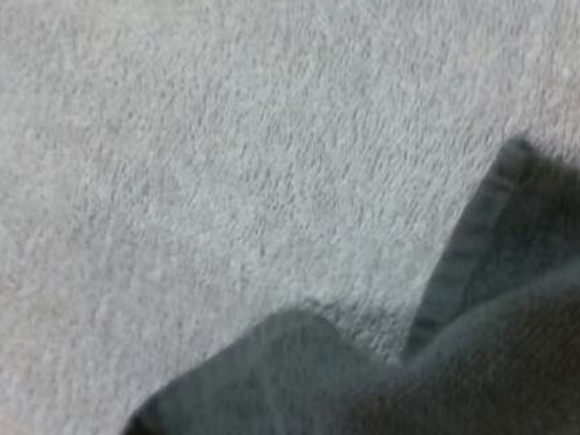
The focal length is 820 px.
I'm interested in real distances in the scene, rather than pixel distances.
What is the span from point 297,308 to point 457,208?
70 mm

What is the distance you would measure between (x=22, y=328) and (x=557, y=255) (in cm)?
23.2

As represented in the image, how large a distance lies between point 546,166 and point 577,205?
0.016 m

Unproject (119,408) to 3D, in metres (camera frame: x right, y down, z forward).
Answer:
(-0.069, 0.078, 0.343)

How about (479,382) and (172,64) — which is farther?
(172,64)

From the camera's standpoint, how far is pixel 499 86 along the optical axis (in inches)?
10.55

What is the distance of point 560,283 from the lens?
22.2 centimetres

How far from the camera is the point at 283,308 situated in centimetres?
30.6

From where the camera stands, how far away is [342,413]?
0.832ft

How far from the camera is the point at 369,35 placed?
0.950ft

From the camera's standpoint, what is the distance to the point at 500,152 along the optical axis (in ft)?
0.867

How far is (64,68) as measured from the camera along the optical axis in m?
0.353

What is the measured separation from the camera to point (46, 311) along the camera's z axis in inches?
14.20

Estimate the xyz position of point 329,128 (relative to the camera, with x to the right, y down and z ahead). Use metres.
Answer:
(0.014, -0.032, 0.297)

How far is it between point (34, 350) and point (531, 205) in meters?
0.223

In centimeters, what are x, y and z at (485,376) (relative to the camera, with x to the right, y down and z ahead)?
(5.4, 4.4, 22.5)

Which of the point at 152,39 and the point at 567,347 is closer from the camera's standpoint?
the point at 567,347

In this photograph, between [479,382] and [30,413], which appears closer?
[479,382]

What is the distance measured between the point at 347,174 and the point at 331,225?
2.0cm

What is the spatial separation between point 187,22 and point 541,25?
136 millimetres

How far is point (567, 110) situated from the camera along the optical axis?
258mm
